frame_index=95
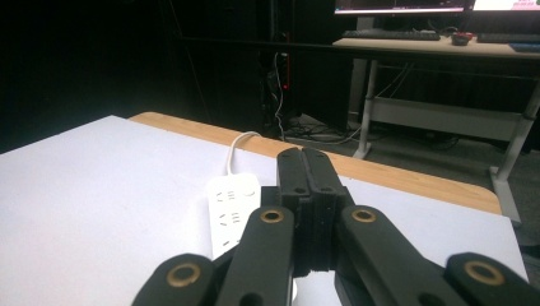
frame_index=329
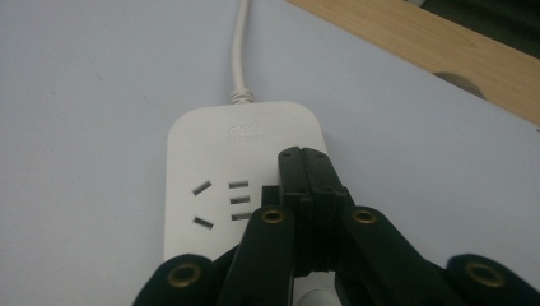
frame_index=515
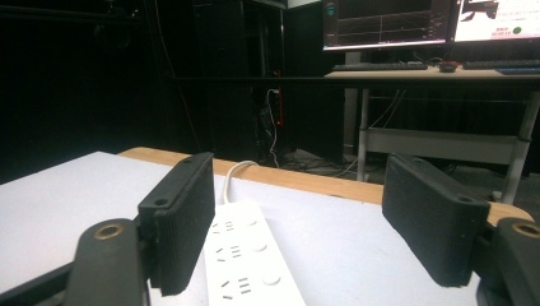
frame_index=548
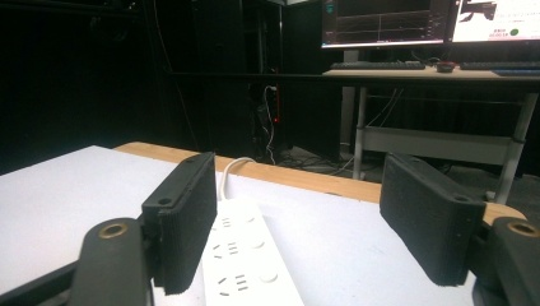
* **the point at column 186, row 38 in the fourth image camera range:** 144.8 cm
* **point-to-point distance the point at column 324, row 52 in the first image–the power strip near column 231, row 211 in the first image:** 98.4 cm
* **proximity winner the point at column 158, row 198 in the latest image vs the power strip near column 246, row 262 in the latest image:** The point at column 158, row 198 in the latest image
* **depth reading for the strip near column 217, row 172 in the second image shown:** 11.2 cm
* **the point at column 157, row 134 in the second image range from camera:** 15.4 cm
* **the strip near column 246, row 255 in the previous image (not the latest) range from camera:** 25.0 cm
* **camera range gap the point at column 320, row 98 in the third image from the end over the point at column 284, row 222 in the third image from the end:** 10.3 cm
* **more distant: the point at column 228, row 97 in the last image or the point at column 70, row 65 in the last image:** The point at column 228, row 97 in the last image
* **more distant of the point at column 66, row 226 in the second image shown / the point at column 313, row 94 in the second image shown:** The point at column 313, row 94 in the second image shown
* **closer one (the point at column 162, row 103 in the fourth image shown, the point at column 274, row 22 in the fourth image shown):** The point at column 162, row 103 in the fourth image shown
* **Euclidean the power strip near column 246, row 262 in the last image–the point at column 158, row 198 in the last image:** 18.5 cm
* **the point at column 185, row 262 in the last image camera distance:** 7.2 cm
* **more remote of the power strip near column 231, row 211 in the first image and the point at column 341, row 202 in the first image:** The power strip near column 231, row 211 in the first image
